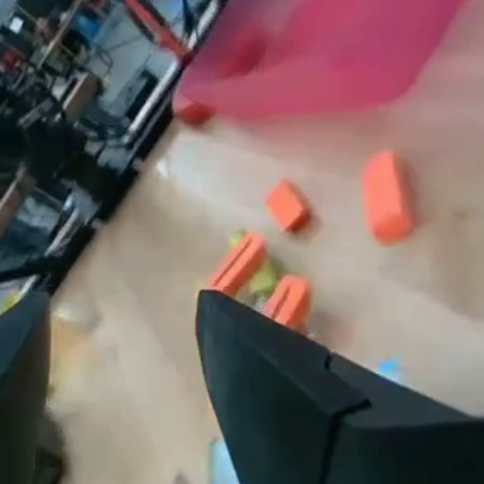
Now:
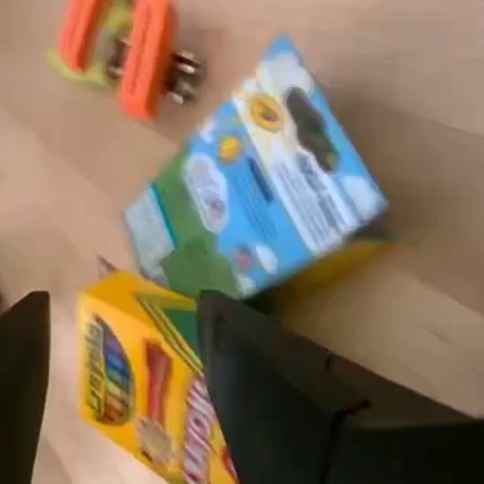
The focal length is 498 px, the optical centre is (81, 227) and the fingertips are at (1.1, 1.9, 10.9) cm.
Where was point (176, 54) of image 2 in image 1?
[302, 329]
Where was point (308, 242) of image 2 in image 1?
out of view
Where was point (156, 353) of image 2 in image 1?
out of view
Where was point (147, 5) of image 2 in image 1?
[289, 284]
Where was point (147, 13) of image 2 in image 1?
[287, 290]
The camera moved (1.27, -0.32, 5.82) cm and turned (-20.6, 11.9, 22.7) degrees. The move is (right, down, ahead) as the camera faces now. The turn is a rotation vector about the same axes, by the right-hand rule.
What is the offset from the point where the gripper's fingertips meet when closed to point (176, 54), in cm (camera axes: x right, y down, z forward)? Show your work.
Match in image 1: (302, 329)
Lens distortion: small
With the camera's turn undone = (302, 329) rotated by (20.6, -11.9, -22.7) degrees = (178, 82)
Shift in y = 82 − 54 = 28 px
Pixels from centre = 82 − 227 = -145 px
Depth = (focal length × move down − pixels from centre × move ahead) / shift = (498 × (-0.32) − (-145) × 5.82) / 28 = (-159.36 − (-843.9)) / 28 = 684.54 / 28 = 24.4 cm
Right of the camera = (x − centre x) × depth / focal length = (176 − 81) × 24.4 / 498 = 4.7 cm
Down from the camera = (y − centre y) × depth / focal length = (54 − 227) × 24.4 / 498 = -8.5 cm
Offset = (right, down, depth) − fingertips = (4.7, -8.5, 24.4) − (1.1, 1.9, 10.9) = (3.6, -10.4, 13.5) cm
Between the fingers? no
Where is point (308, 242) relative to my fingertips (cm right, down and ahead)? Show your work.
Match in image 1: out of view, so can't triangulate
Depth by eye ≈ 15.7 cm
Right of the camera = (x − centre x) × depth / focal length = (308 − 81) × 15.7 / 498 = 7.2 cm
Down from the camera = (y − centre y) × depth / focal length = (242 − 227) × 15.7 / 498 = 0.5 cm
Offset = (right, down, depth) − fingertips = (7.2, 0.5, 15.7) − (1.1, 1.9, 10.9) = (6.1, -1.4, 4.8) cm
Between the fingers? no
